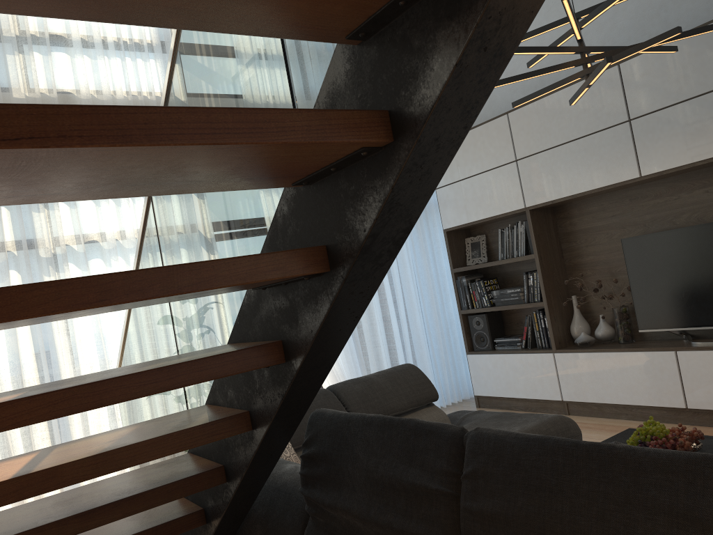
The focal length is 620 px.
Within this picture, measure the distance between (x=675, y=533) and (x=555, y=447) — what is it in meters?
0.23

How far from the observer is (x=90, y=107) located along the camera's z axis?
72 cm

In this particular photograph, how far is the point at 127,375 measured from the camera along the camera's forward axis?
1180mm

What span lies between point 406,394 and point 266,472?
2046mm

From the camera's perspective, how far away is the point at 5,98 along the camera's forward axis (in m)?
4.28

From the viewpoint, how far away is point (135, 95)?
15.8 feet

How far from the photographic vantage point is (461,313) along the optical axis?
5.77 metres

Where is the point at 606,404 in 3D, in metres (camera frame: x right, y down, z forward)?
(1.87, 1.02, 4.62)

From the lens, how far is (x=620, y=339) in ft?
15.3

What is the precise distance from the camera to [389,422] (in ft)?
4.70

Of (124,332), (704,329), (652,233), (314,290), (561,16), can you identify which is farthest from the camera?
(561,16)

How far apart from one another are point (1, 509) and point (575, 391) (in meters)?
4.10

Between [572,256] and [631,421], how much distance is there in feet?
4.45

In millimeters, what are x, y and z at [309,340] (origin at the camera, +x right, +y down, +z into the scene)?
(-96, 151, 1267)

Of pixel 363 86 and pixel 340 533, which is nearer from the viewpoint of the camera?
pixel 363 86

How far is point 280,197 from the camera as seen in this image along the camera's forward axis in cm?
138

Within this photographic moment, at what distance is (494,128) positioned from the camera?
5.13m

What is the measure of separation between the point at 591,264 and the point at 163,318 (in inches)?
147

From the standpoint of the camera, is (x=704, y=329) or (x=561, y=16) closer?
(x=704, y=329)

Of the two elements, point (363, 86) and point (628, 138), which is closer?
point (363, 86)

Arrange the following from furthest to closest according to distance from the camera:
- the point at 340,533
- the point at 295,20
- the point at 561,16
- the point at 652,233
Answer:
1. the point at 561,16
2. the point at 652,233
3. the point at 340,533
4. the point at 295,20

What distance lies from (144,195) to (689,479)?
93 centimetres

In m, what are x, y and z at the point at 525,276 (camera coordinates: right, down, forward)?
(1.40, 0.08, 5.11)
